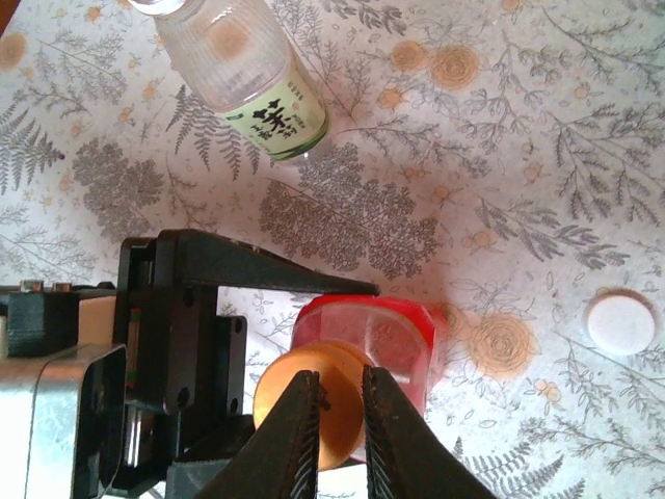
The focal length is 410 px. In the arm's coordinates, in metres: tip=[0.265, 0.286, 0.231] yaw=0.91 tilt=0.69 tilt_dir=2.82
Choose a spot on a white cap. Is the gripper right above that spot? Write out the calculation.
White cap: pixel (619, 321)
Going straight down, the gripper lands at: (342, 388)
Offset right in the image: about 0.133 m
Offset up in the image: about 0.013 m
Image right, in the arm's axes = (cos(yaw), sin(yaw)) = (cos(0.91), sin(0.91)) = (0.614, 0.790)
Image up, in the arm's axes = (-sin(yaw), cos(yaw)) = (-0.790, 0.614)
Move = offset right * image right + offset up * image up = 0.133 * (0.614, 0.790) + 0.013 * (-0.790, 0.614) = (0.071, 0.113) m
Target = tip + move = (0.265, 0.286) + (0.071, 0.113) = (0.336, 0.399) m
Length of the move = sqrt(0.071^2 + 0.113^2) = 0.133 m
Lined up (within 0.02 m)? 0.133 >= 0.02, so no
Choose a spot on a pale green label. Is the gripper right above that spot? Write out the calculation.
Pale green label: pixel (285, 119)
Going straight down, the gripper lands at: (342, 388)
Offset right in the image: about -0.072 m
Offset up in the image: about 0.148 m
Image right, in the arm's axes = (cos(yaw), sin(yaw)) = (cos(0.91), sin(0.91)) = (0.614, 0.790)
Image up, in the arm's axes = (-sin(yaw), cos(yaw)) = (-0.790, 0.614)
Move = offset right * image right + offset up * image up = -0.072 * (0.614, 0.790) + 0.148 * (-0.790, 0.614) = (-0.161, 0.034) m
Target = tip + move = (0.265, 0.286) + (-0.161, 0.034) = (0.104, 0.320) m
Length of the move = sqrt((-0.161)^2 + 0.034^2) = 0.165 m
Lined up (within 0.02 m)? 0.165 >= 0.02, so no
